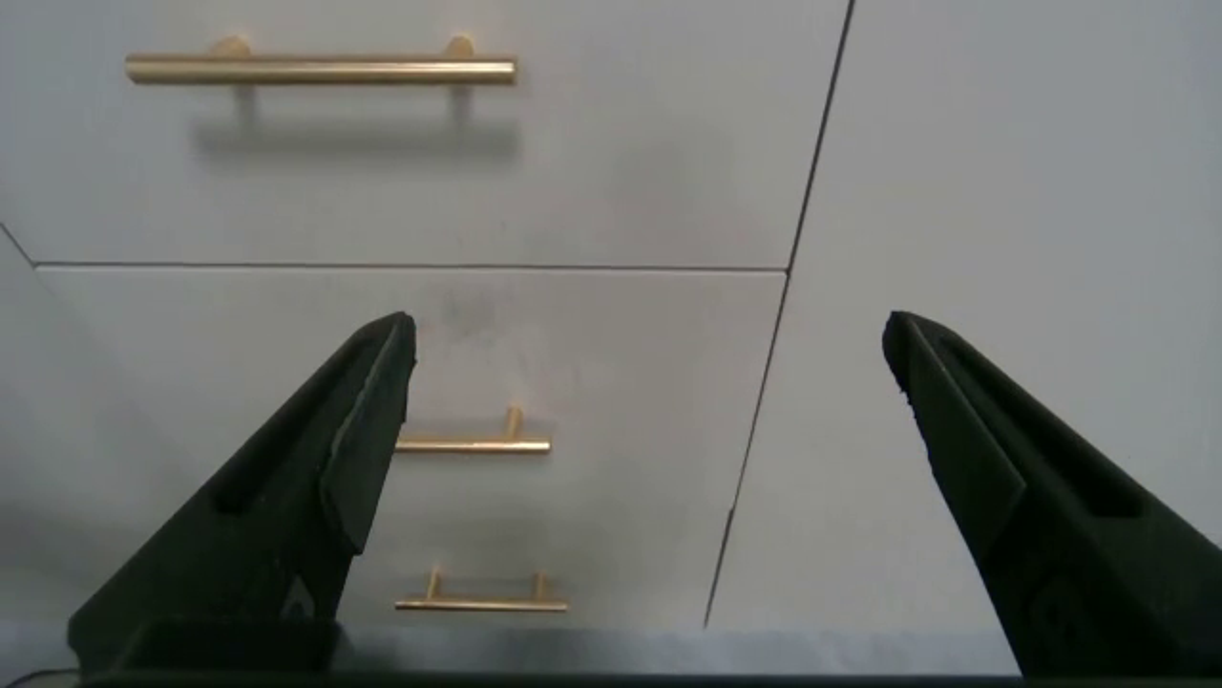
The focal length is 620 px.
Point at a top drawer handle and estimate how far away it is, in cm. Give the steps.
Position in the image: (226, 65)
Opposite edges: (126, 61), (516, 61)
Apparent span = 516 − 126 = 390 px
Physical span ≈ 14.4 cm
Distance = focal length × physical span ÷ apparent span = 620 × 14.4 ÷ 390 = 22.9 cm
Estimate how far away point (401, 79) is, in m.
0.232
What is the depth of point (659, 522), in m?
0.505
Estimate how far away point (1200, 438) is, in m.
0.449
